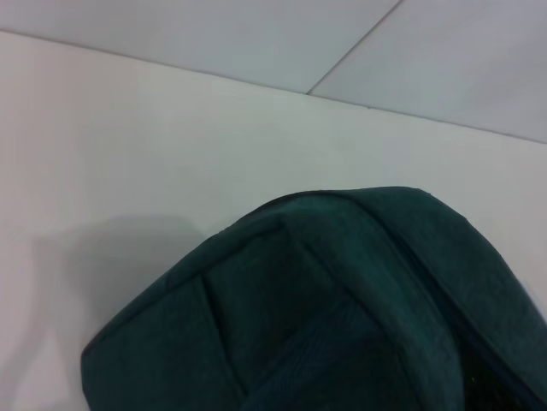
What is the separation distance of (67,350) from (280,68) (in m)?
0.291

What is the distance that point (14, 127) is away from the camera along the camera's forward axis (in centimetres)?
32.1

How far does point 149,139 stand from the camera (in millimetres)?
377

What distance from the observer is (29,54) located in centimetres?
34.9

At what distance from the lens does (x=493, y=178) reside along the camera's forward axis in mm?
665

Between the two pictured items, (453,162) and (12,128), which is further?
(453,162)

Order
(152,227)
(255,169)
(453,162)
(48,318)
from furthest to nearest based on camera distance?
(453,162), (255,169), (152,227), (48,318)

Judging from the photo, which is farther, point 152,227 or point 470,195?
point 470,195

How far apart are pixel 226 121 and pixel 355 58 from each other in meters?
0.136

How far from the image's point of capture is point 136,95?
38.8cm

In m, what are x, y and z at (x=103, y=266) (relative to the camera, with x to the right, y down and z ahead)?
(-0.099, 0.035, 0.315)

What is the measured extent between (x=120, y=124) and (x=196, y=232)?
9.3cm

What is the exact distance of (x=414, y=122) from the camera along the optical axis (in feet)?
2.007

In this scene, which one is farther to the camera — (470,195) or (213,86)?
(470,195)

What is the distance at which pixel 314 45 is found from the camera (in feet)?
1.442

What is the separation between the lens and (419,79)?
0.536 m

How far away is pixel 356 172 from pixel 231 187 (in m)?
0.156

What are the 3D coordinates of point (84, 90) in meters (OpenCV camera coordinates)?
(-0.127, -0.081, 0.363)

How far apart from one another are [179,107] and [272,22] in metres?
0.096

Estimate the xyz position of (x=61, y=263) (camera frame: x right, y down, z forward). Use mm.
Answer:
(-118, 32, 301)

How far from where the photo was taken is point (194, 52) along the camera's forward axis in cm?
40.9

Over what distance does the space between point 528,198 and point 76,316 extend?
612 mm

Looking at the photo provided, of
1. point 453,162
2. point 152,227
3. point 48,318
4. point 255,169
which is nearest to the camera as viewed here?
point 48,318
